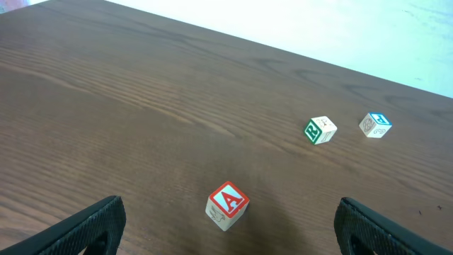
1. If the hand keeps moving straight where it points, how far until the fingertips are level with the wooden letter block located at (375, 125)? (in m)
I'd say 0.259 m.
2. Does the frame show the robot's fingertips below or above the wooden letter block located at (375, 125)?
In the frame, the robot's fingertips are below the wooden letter block located at (375, 125).
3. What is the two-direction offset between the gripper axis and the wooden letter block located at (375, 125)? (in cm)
It's 23.5 cm right and 8.4 cm down.
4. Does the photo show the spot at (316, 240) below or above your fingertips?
In the photo, the spot at (316, 240) is below the fingertips.
